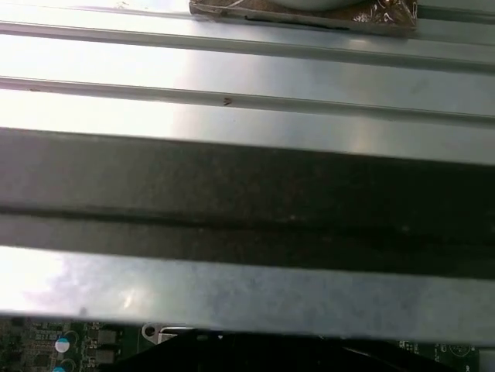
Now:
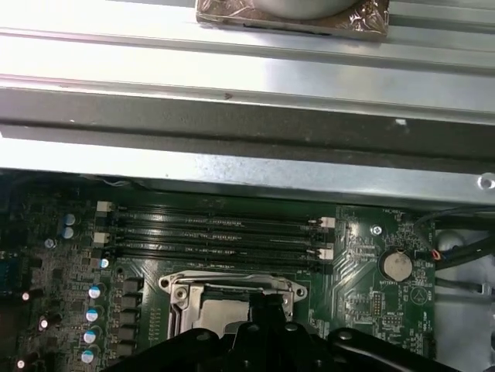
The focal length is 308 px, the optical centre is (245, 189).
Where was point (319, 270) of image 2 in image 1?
hidden
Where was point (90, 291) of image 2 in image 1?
[58, 343]
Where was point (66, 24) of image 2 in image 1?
[36, 16]
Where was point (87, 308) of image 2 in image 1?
[53, 364]
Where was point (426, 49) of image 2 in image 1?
[460, 45]
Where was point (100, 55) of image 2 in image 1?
[76, 53]
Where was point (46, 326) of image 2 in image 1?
out of view
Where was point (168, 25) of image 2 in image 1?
[156, 17]
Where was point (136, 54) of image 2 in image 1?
[119, 52]
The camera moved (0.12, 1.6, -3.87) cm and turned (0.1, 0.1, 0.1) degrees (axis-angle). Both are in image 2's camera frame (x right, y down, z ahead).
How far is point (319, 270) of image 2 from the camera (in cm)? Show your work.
In image 1: hidden, so can't triangulate
Estimated depth ≈ 21.3 cm
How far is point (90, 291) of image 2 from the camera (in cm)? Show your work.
In image 1: (58, 343)
Lens distortion: small
Corrected for the turn = (58, 343) rotated by (-0.1, -0.1, -0.1) degrees = (57, 344)
Parallax in y = 344 − 291 = 53 px
Pixels from centre = 344 − 189 = 155 px
Depth = (focal length × move down − pixels from centre × move ahead) ÷ parallax = (308 × 1.6 − 155 × (-3.87)) ÷ 53 = (492.8 − (-599.85)) ÷ 53 = 1092.65 ÷ 53 = 20.6 cm
